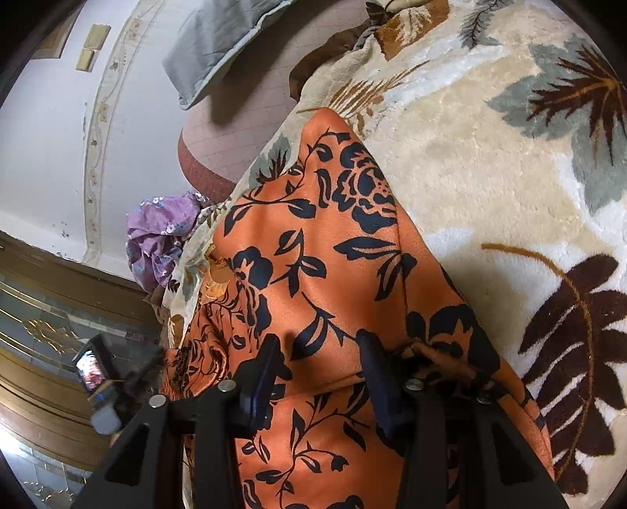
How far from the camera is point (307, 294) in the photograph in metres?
0.14

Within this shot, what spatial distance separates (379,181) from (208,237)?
1.379 ft

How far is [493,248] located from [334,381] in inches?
4.09

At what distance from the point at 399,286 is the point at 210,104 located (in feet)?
1.45

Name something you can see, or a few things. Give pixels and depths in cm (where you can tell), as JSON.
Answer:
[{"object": "orange cloth", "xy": [313, 282], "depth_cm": 13.8}, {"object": "grey pillow", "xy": [223, 42]}, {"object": "cream blanket", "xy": [489, 188], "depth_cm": 8.8}]

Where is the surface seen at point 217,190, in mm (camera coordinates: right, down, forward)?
(-209, -176, 453)

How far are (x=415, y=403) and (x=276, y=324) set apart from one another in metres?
0.10

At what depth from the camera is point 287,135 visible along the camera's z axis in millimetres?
290

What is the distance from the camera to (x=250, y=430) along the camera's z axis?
6.7 centimetres

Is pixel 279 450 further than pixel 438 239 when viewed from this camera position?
Yes

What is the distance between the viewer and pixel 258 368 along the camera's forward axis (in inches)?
3.59

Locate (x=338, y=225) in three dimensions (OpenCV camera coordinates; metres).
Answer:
(0.012, -0.028, 0.139)

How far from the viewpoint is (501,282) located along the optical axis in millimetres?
80

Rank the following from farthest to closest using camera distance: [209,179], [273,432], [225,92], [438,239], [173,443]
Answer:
[209,179]
[225,92]
[273,432]
[438,239]
[173,443]

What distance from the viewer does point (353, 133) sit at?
0.15 meters

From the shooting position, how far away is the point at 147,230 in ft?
1.57

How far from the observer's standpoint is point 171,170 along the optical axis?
0.67 m

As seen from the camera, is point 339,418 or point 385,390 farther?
point 339,418
